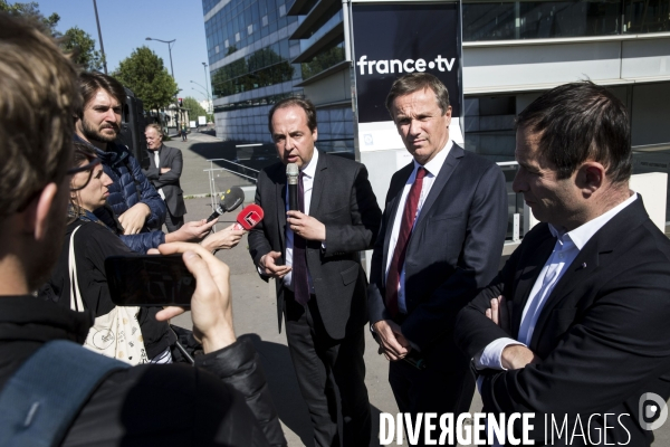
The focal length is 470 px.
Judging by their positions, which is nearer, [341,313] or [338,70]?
[341,313]

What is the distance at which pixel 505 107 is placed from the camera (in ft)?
55.0

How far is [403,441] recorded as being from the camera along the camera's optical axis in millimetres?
3355

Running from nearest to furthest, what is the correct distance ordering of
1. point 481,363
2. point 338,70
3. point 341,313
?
point 481,363, point 341,313, point 338,70

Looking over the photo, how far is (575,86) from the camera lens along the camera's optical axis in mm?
1636

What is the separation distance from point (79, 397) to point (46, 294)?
171cm

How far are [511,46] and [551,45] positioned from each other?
1.06 meters

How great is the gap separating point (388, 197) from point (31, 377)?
7.89 ft

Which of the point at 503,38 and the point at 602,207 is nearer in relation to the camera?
the point at 602,207

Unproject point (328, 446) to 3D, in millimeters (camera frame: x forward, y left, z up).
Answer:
(3135, 41, -1480)

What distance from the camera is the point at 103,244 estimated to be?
2072mm

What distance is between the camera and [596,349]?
1.44 meters

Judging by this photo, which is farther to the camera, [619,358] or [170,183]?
[170,183]

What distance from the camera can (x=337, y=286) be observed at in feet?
10.1

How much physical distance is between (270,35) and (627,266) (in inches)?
1580

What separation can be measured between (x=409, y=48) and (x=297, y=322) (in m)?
3.13

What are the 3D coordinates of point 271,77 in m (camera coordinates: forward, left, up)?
(38.53, 5.15, 11.90)

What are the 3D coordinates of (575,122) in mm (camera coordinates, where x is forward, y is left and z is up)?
(1559, -795, 334)

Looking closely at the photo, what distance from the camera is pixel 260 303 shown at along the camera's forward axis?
5.97 m

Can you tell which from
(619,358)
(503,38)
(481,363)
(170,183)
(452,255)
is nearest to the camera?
(619,358)

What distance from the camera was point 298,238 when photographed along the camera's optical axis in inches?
122

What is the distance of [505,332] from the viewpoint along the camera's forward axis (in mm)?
1865

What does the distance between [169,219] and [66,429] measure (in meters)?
7.46
